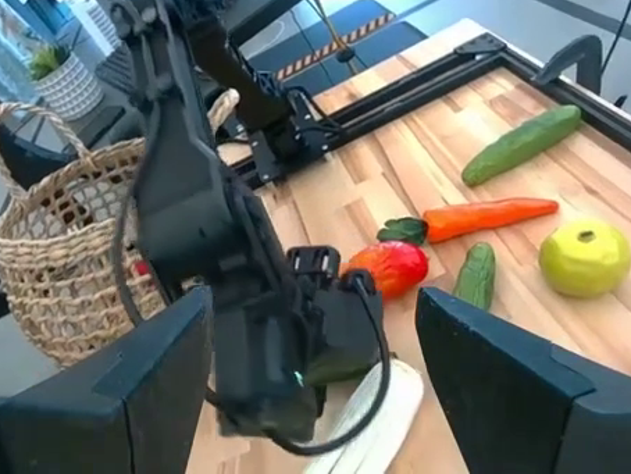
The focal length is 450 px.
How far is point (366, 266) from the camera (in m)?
0.50
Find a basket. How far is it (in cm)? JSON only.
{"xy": [77, 205], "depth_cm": 69.7}
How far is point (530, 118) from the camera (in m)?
0.62
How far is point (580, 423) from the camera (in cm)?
5.6
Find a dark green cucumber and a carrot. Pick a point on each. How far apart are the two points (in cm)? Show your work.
Dark green cucumber: at (537, 135), depth ≈ 55.5 cm
Carrot: at (453, 221), depth ≈ 52.3 cm
Difference in the image plane ≈ 15.9 cm
Depth difference = 55.5 - 52.3 = 3.2 cm
Distance = √(difference in the image plane² + depth difference²) = √(15.9² + 3.2²) = 16.2 cm
